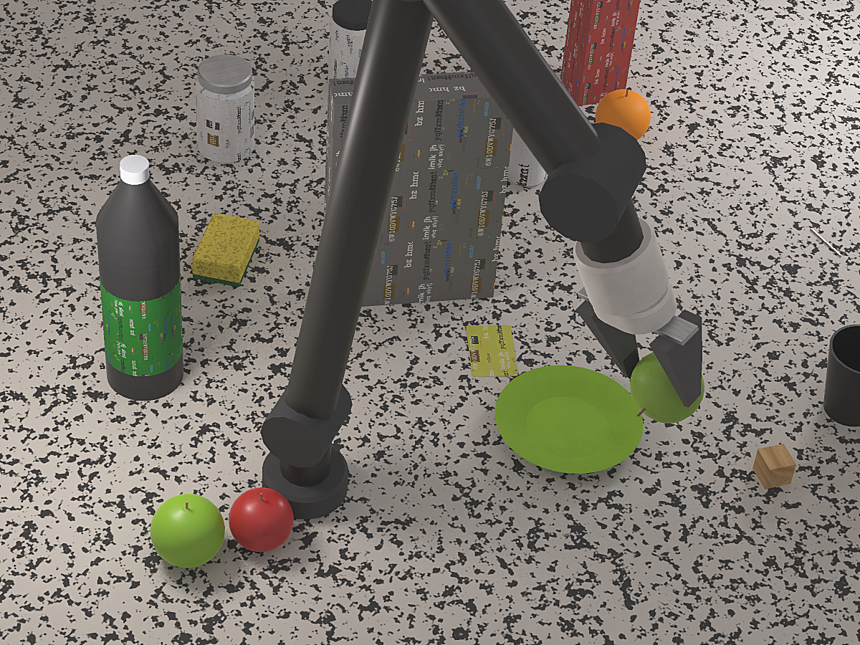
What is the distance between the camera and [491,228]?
2301 millimetres

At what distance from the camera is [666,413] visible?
71.43 inches

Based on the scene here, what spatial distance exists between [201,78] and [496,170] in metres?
0.44

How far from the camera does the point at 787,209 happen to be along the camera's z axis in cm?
254.0

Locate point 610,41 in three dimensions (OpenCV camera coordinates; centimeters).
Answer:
(24.1, -37.5, 260.9)

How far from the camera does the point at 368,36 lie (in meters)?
1.68

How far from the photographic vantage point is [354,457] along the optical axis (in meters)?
2.18

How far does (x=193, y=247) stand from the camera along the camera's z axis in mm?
2412

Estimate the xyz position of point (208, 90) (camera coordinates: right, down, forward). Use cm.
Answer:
(-27.8, -29.2, 245.6)

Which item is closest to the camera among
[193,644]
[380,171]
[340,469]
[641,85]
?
[380,171]

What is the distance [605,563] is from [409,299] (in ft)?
1.47

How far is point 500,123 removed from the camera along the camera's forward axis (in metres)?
2.19

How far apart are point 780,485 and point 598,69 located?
71.0cm

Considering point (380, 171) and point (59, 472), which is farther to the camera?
point (59, 472)

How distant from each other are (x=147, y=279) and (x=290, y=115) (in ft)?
1.91

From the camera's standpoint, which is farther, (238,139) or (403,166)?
(238,139)

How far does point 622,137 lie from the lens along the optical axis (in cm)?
165.7
